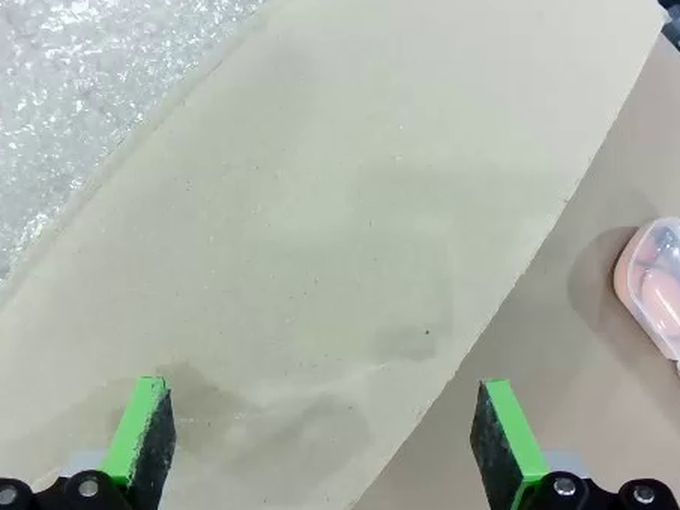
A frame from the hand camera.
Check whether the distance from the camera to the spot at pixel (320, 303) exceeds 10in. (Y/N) N
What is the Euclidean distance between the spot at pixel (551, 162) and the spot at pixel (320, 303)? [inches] approximately 4in
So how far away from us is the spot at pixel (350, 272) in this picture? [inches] approximately 6in
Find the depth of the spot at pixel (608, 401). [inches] approximately 11in
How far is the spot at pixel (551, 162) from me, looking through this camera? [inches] approximately 7in
